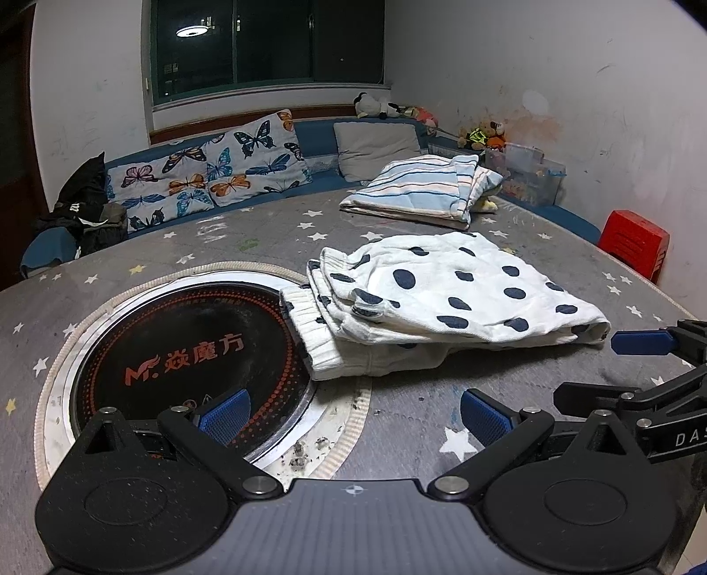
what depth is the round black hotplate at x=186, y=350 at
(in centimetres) Approximately 25.6 cm.
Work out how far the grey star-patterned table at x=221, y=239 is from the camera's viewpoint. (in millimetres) About 429 mm.
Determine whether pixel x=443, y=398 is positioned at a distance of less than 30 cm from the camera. Yes
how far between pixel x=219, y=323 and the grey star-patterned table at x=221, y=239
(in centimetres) Roughly 19.3 cm in a straight line.
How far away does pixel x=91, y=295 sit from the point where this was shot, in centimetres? Somewhere near 31.8 cm.
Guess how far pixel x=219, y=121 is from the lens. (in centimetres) It's about 185.7 cm away.
